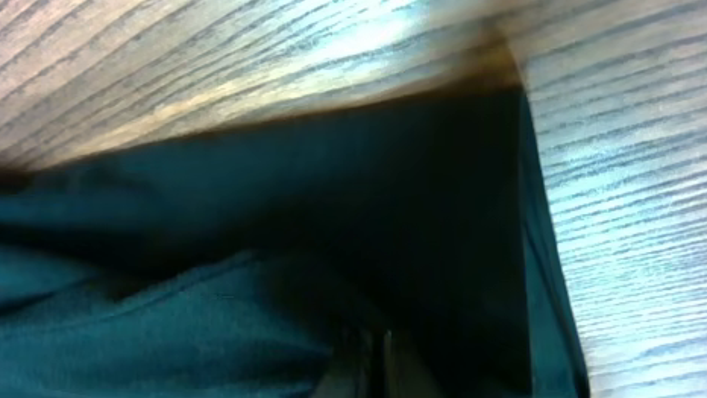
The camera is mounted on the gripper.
Pixel [69, 312] appears at a camera distance of 238 mm.
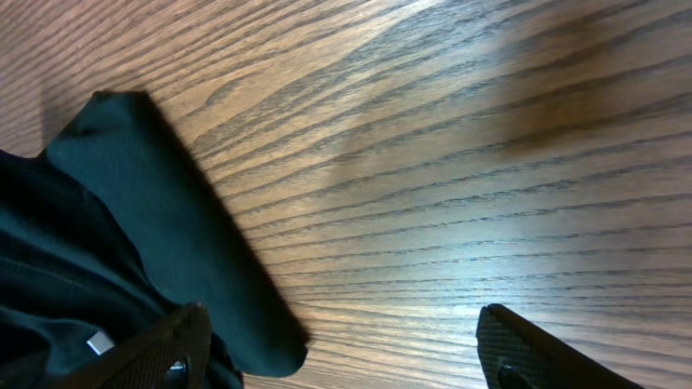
Pixel [579, 151] appears at a camera distance of 110 mm.
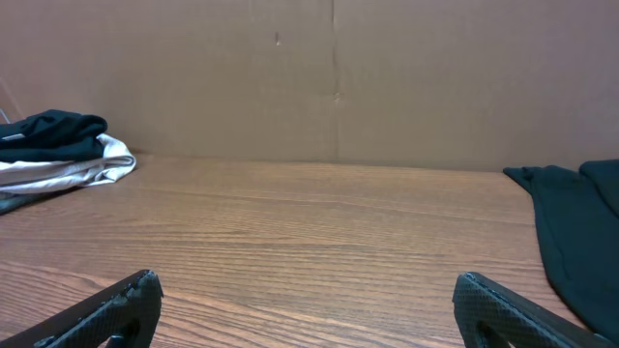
Pixel [261, 262] appears at a camera distance of 386 mm.
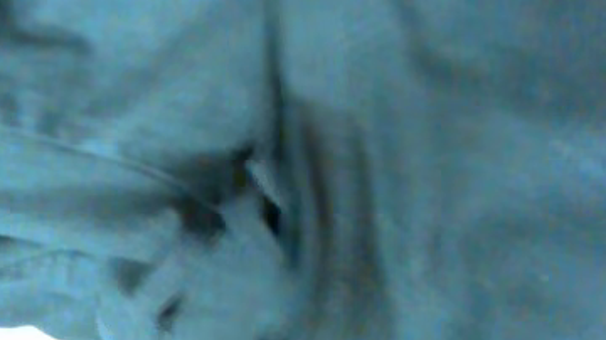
Pixel [239, 206] appears at a camera distance of 171 mm.
